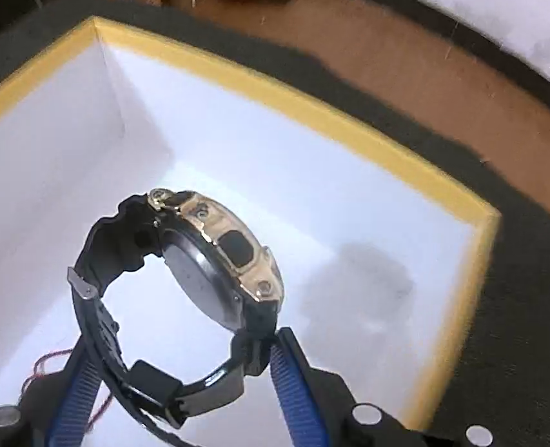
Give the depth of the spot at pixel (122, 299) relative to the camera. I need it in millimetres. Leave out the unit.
226
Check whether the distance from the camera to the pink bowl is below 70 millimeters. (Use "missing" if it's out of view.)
missing
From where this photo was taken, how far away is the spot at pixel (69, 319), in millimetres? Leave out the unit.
214
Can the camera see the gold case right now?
Yes
